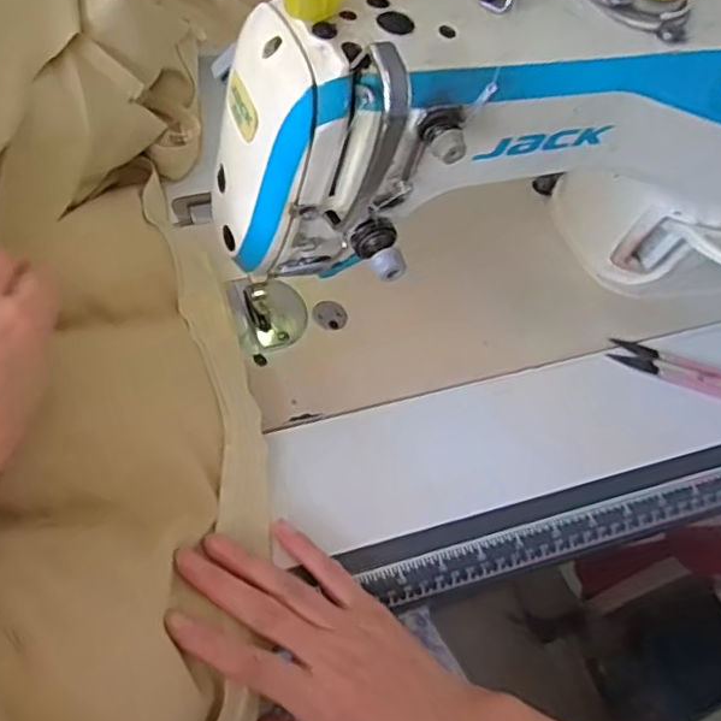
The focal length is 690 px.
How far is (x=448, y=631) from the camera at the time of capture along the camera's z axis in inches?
47.19

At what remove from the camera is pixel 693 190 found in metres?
0.472

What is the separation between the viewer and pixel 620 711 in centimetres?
105.2

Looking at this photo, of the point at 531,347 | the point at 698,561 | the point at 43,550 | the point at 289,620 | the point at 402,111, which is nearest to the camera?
the point at 402,111

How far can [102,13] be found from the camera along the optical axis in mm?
450

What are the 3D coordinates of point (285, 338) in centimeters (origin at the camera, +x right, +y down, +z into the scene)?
(-5.5, -1.6, 47.6)

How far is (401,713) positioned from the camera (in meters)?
0.369

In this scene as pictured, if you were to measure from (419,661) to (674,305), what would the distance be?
0.346 meters

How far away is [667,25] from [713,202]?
145 mm

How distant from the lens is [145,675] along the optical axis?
12.59 inches

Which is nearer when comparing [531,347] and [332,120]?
[332,120]

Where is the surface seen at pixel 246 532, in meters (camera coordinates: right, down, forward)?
(-0.069, 0.097, 0.400)

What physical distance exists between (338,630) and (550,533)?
0.502 ft

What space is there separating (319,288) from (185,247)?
101 mm

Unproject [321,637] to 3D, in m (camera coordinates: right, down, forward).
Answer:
(-0.025, 0.139, 0.373)

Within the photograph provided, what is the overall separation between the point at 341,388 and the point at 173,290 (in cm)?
12.9

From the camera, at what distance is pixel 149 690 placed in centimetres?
32.1

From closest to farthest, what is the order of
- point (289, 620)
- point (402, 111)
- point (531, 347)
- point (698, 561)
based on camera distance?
point (402, 111), point (289, 620), point (531, 347), point (698, 561)

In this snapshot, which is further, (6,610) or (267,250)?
(267,250)

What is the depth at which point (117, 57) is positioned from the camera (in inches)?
17.99

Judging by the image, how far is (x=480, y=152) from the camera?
36.4cm

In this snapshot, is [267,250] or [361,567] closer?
[267,250]

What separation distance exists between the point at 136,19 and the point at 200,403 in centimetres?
29.6
